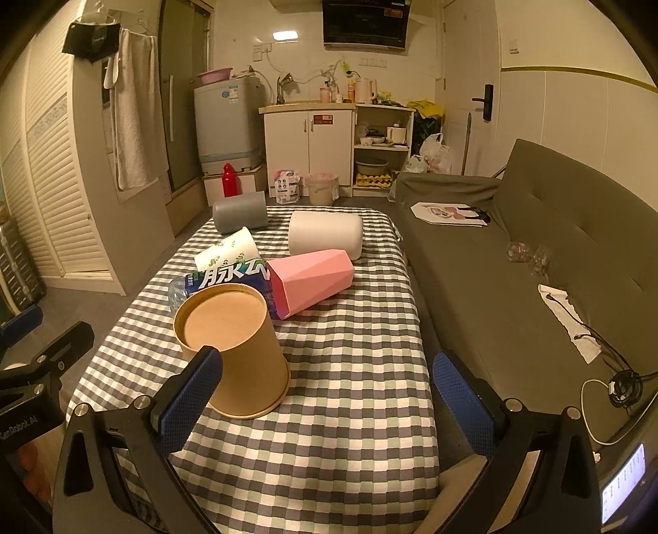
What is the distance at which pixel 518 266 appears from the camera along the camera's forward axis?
2.331 feet

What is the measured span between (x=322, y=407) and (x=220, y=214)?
0.372 m

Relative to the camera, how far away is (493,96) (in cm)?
97.6

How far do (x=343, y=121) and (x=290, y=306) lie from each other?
6.150 ft

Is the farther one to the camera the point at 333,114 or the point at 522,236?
the point at 333,114

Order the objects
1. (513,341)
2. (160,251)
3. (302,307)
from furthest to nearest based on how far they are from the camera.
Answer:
(160,251)
(513,341)
(302,307)

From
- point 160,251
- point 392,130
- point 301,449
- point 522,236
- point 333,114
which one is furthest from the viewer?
point 392,130

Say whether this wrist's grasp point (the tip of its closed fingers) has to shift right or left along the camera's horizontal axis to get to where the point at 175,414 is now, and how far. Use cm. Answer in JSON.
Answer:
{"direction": "left", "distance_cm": 5.0}

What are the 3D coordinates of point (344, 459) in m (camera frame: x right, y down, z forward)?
(0.011, 0.139, 0.155)

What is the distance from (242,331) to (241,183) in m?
1.965

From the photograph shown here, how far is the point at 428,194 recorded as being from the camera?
1.096 meters

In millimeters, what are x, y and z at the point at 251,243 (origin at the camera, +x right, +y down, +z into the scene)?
(-98, -40, 301)

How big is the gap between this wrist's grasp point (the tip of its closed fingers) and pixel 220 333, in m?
0.084

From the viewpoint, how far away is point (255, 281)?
241 mm

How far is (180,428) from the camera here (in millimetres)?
61

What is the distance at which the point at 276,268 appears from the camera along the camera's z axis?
25.4cm

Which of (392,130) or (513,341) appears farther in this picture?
(392,130)

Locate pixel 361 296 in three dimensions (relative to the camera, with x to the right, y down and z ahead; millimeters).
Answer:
(39, 25, 310)

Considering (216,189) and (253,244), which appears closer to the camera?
(253,244)

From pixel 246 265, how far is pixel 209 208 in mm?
2013

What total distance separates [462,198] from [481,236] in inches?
12.11

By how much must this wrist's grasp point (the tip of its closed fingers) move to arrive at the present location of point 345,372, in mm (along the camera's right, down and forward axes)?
(13, 53, 92)

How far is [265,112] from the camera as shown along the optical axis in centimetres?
161.9

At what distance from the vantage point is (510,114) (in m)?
0.879

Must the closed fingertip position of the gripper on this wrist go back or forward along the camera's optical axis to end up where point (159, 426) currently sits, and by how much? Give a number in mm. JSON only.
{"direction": "back", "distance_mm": 78}

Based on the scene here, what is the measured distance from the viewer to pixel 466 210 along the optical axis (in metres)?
1.047

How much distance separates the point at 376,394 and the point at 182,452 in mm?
177
